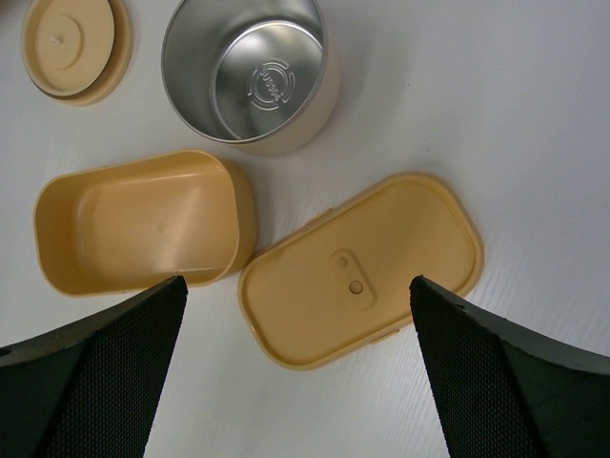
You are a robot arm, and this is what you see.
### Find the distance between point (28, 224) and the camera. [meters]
0.368 m

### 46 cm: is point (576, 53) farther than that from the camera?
nope

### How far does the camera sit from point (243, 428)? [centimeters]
31.3 cm

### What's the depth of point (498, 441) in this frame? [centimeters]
8.4 cm

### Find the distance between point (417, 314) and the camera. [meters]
0.141 m

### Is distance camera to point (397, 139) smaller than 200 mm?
nope

